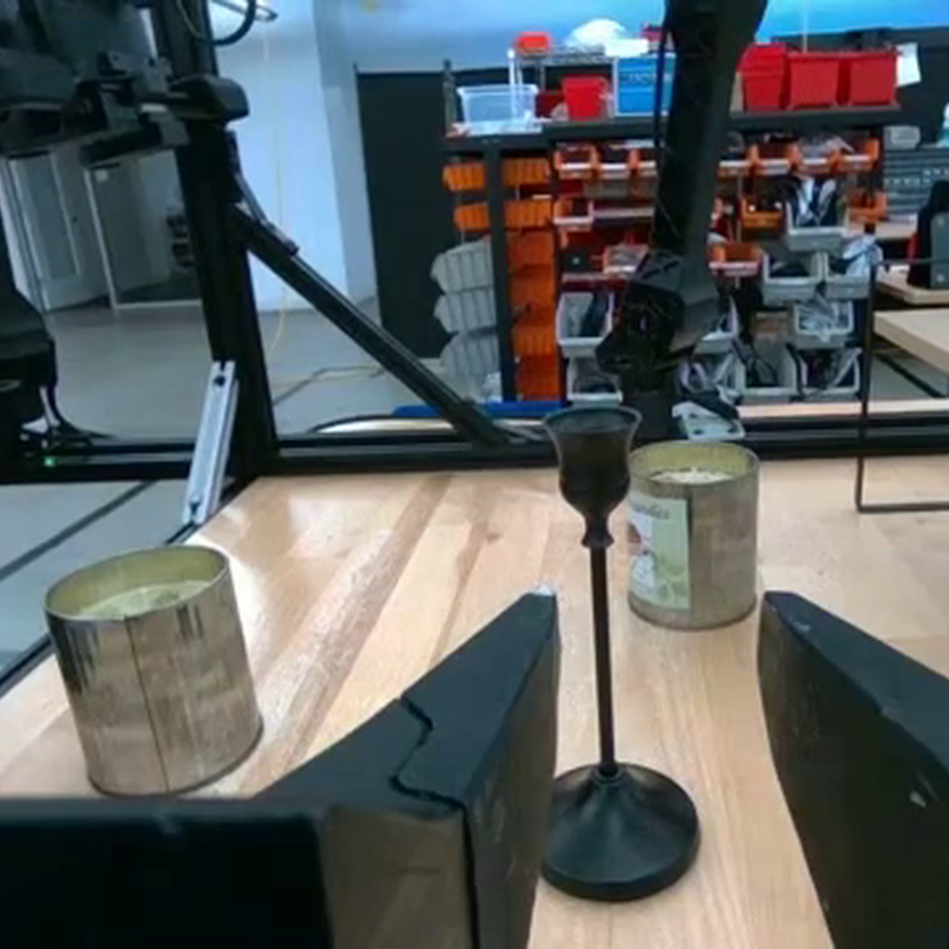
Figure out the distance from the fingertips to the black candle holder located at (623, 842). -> ~23.5 centimeters
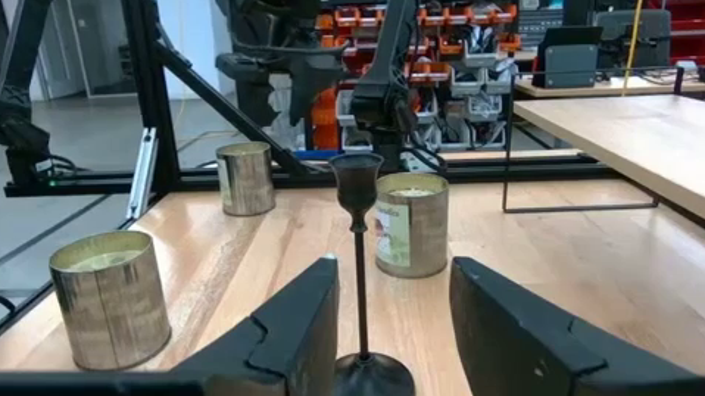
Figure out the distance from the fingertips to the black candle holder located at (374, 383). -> ~24.0 centimeters
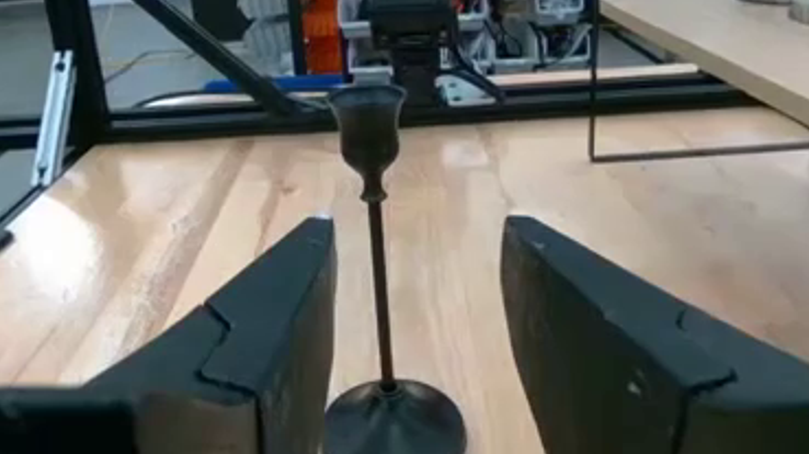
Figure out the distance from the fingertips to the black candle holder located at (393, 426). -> ~24.3 centimeters
